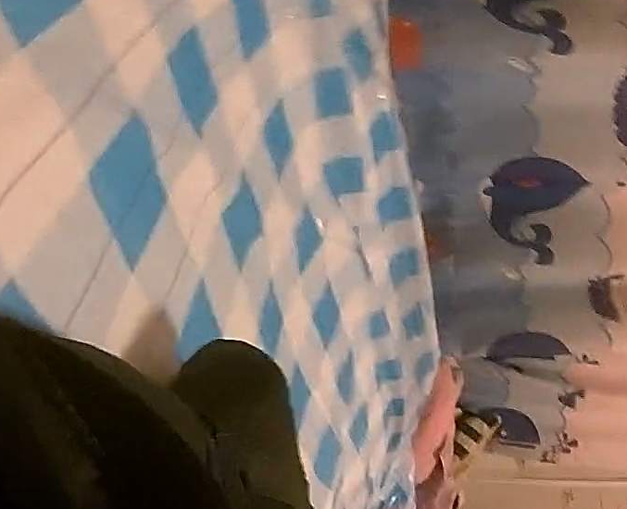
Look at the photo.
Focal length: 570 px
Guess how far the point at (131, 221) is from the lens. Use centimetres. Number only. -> 25.5
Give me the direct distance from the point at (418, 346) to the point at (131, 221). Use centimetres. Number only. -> 75.3
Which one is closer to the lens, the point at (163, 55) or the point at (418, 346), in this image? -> point at (163, 55)
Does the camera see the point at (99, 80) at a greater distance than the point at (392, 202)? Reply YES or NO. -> NO
